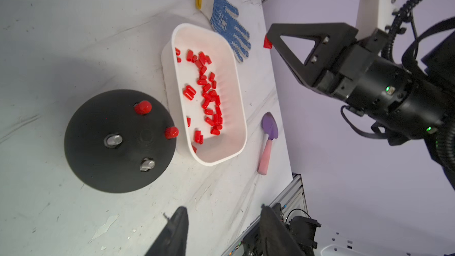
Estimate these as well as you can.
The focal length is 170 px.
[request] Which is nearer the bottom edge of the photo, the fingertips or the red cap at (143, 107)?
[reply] the fingertips
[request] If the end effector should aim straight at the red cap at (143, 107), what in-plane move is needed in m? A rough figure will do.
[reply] left 0.08 metres / up 0.02 metres
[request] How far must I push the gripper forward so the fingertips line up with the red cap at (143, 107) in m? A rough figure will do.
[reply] 0.10 metres
